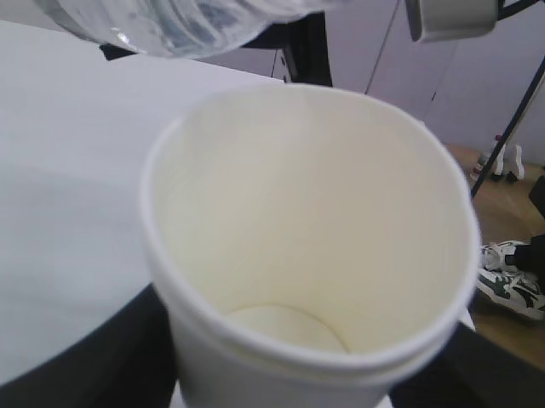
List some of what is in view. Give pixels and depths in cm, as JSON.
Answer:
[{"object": "brownish floor", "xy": [504, 332], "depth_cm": 125.6}]

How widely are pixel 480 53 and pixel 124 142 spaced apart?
1945mm

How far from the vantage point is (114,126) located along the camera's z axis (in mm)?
359

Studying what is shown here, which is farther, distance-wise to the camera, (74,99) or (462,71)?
(462,71)

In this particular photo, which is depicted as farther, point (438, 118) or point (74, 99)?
point (438, 118)

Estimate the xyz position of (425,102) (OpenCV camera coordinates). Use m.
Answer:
(0.736, -0.423, 2.027)

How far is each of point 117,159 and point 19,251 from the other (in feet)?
0.350

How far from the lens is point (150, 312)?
84mm

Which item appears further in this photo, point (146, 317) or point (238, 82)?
point (238, 82)

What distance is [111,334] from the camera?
0.077m

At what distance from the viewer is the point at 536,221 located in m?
1.810

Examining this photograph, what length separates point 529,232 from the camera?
5.667 feet

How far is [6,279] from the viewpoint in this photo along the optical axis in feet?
0.709

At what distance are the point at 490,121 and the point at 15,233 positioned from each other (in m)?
2.234

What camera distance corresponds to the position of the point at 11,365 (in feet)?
0.597

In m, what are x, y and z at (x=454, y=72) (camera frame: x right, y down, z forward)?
(0.832, -0.539, 1.934)

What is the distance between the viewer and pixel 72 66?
0.435m
